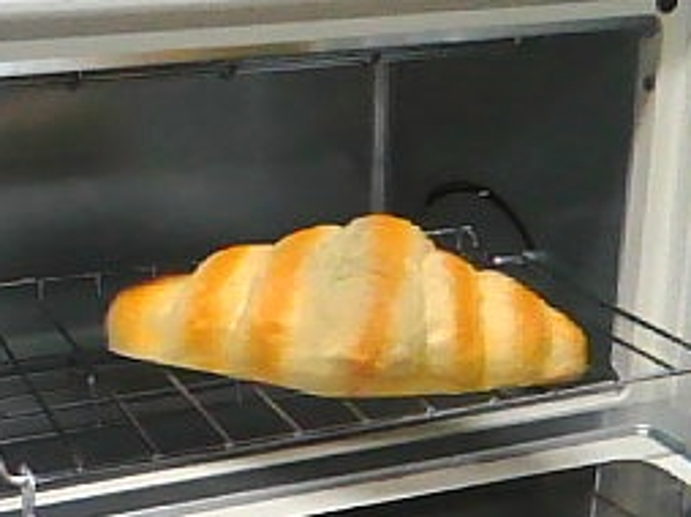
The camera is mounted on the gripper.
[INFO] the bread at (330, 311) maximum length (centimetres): 14.3
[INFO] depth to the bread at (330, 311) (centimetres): 41.0
